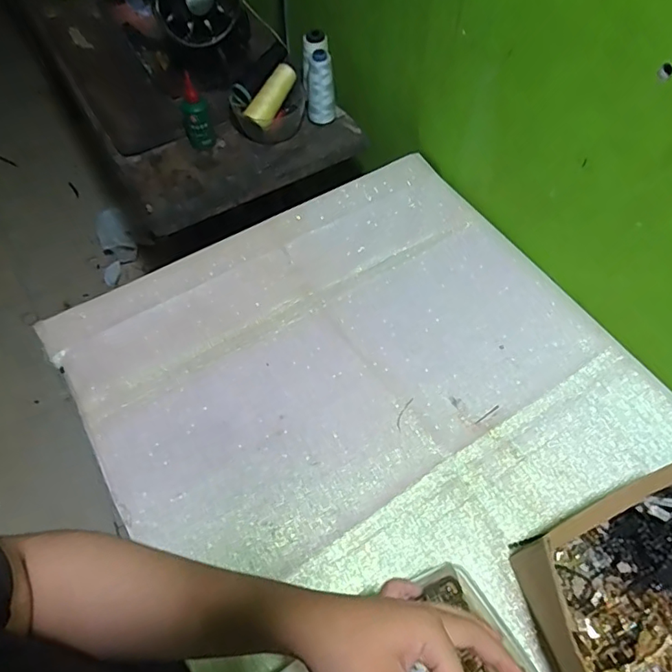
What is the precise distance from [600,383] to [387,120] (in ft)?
1.692

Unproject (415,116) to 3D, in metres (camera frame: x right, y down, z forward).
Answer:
(0.124, -0.340, 0.786)

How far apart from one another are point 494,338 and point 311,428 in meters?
0.256

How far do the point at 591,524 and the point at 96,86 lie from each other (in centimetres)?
107.9

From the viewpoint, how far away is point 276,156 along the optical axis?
0.823m

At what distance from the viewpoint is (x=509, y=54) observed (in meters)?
0.571

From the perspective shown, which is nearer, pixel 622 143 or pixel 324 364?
pixel 622 143

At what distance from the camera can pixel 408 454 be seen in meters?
0.566

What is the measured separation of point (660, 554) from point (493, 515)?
0.485 feet

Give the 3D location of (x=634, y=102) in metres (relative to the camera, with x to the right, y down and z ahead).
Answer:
(0.279, -0.218, 0.474)

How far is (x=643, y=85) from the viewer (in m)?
0.459

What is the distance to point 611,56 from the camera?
47.4 centimetres

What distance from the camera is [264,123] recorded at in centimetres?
80.0

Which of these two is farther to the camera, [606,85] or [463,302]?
[463,302]

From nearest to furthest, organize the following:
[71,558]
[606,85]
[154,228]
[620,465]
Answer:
1. [71,558]
2. [606,85]
3. [620,465]
4. [154,228]

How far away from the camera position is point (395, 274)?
0.700m

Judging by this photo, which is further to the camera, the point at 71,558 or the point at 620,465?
the point at 620,465

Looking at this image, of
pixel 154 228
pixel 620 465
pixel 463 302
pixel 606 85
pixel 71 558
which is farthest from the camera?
pixel 154 228

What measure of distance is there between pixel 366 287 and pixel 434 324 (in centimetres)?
10.5

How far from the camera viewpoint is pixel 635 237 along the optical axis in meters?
0.544

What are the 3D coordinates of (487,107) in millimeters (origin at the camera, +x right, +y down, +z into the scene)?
(193, -291, 644)

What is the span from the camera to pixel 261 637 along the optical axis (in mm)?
294

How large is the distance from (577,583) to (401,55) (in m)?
0.732
